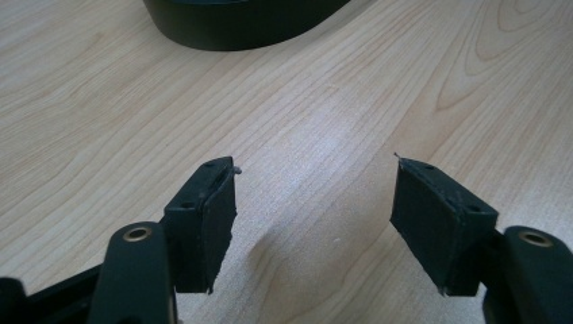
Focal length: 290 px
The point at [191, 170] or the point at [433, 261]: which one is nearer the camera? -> Should be the point at [433, 261].
